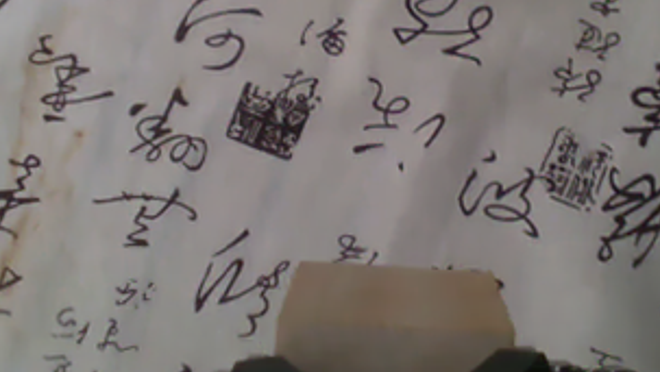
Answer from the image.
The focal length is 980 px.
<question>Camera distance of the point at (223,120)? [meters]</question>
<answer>around 0.442 metres</answer>
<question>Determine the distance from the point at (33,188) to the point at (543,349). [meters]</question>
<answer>around 0.241 metres</answer>
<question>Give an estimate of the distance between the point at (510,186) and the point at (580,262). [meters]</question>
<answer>around 0.046 metres</answer>
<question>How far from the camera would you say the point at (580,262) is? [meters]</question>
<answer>around 0.437 metres</answer>
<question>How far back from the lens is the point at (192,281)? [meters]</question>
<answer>around 0.459 metres</answer>
